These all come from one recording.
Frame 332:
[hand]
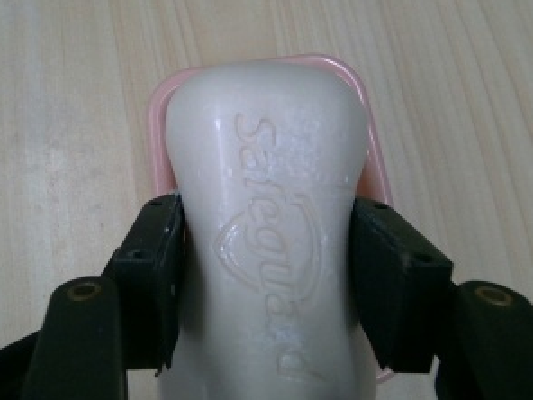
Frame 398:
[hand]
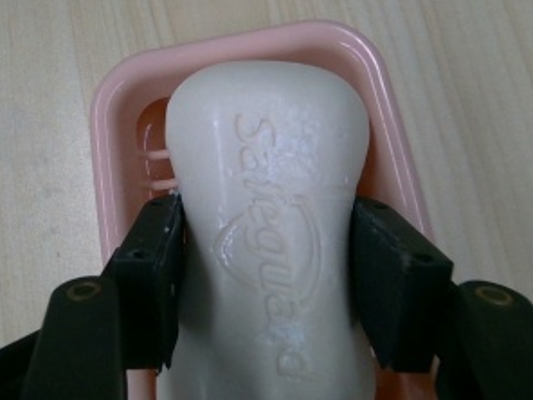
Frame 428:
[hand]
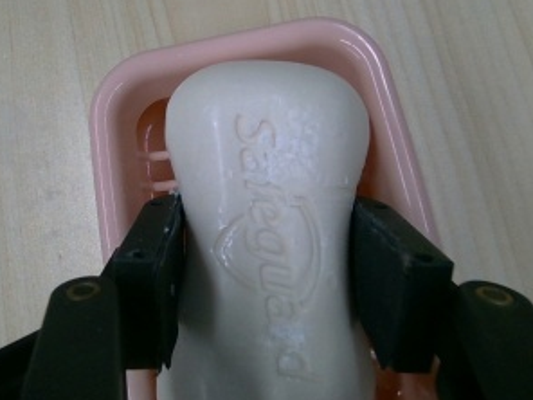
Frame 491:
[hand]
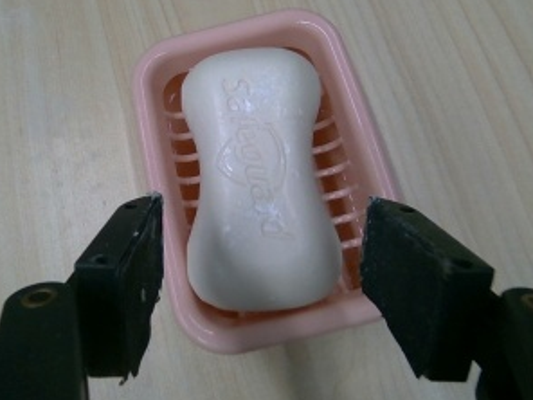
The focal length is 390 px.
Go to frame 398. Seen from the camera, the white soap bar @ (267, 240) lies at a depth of 71 mm.
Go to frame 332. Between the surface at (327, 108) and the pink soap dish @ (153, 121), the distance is 85 mm.
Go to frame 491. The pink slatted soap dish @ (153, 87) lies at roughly 148 mm from the camera.
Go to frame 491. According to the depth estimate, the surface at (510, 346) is 61 mm from the camera.
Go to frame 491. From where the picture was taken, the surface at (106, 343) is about 67 mm away.
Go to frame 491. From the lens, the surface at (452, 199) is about 175 mm away.
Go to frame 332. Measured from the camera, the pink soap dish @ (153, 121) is 141 mm away.
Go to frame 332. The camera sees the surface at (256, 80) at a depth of 76 mm.
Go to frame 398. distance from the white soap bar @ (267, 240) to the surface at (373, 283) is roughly 21 mm
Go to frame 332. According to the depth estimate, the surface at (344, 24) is 194 mm from the camera.
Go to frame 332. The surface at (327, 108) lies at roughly 75 mm from the camera.
